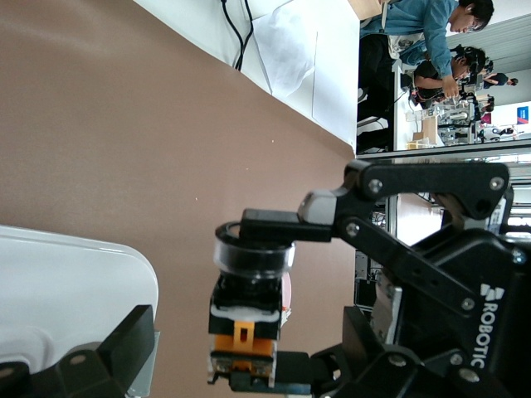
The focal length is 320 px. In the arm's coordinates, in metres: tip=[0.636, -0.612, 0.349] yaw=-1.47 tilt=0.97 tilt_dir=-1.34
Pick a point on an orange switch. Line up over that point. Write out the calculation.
Orange switch: pixel (243, 343)
Going straight down, the gripper lands at: (68, 281)
Error right in the image ≈ -0.016 m (measured in the arm's xy plane; from this camera angle, the point appears right of the landing spot)
Error up in the image ≈ -0.001 m
Image right, in the arm's axes = (cos(yaw), sin(yaw)) = (cos(-1.47), sin(-1.47)) = (0.101, -0.995)
Image up, in the arm's axes = (-sin(yaw), cos(yaw)) = (0.995, 0.101)
Move = error right * image right + error up * image up = -0.016 * (0.101, -0.995) + (-0.001) * (0.995, 0.101) = (-0.003, 0.016) m
New position = tip + move = (0.636, -0.612) + (-0.003, 0.016) = (0.633, -0.596) m
Distance to move = sqrt((-0.003)^2 + 0.016^2) = 0.016 m
Lined up before moving (within 0.02 m)? 0.016 < 0.02, so yes
